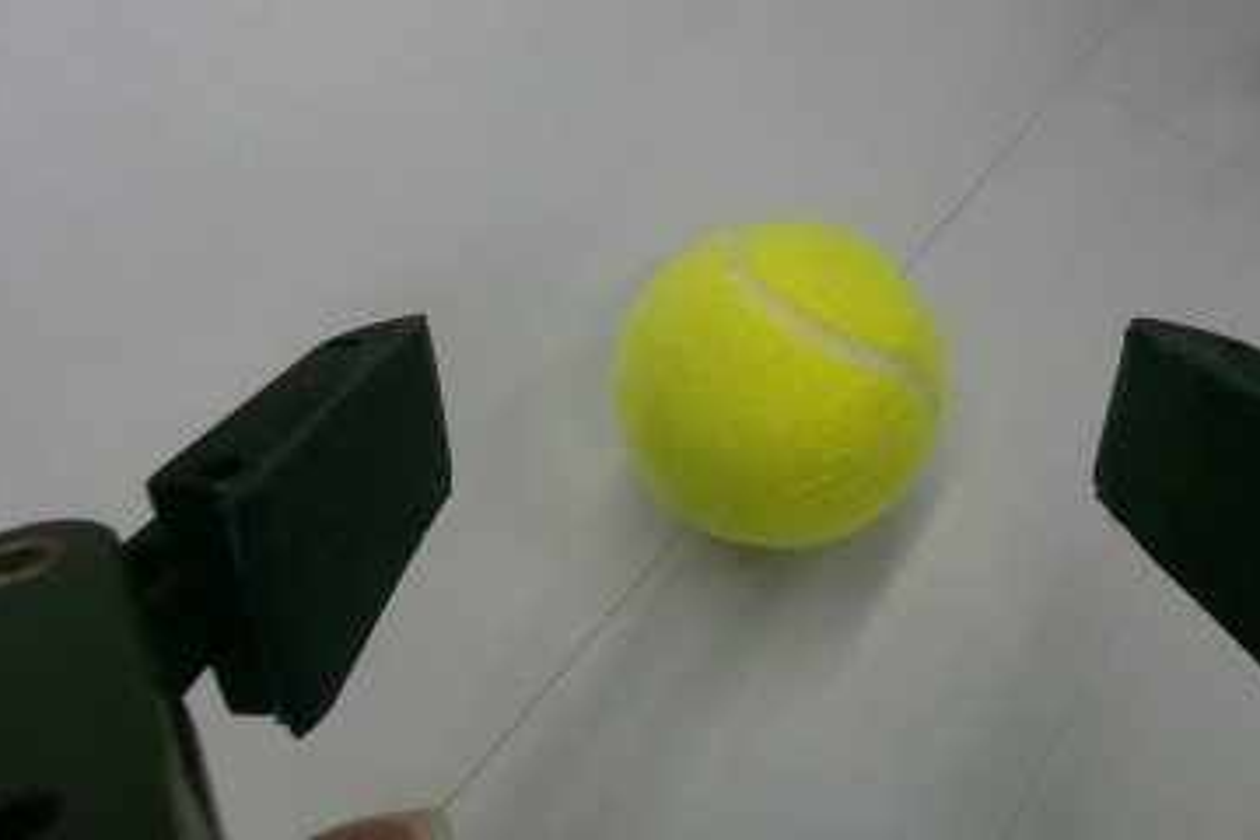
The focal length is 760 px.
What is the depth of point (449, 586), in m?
0.167
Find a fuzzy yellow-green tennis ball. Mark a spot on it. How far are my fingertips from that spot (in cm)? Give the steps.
Where the fingertips would meet: at (758, 387), depth ~ 10.8 cm
Fuzzy yellow-green tennis ball: at (778, 358), depth ~ 12.7 cm
Forward = object depth - fingertip depth = 12.7 - 10.8 = 1.9 cm
Right of the fingertips ~ 0.4 cm
Down from the fingertips ~ -0.6 cm
Total distance = sqrt(forward**2 + right**2 + down**2) = sqrt(1.9**2 + 0.4**2 + (-0.6)**2) = 2.0 cm
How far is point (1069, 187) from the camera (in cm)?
23.3
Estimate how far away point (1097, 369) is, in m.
0.204
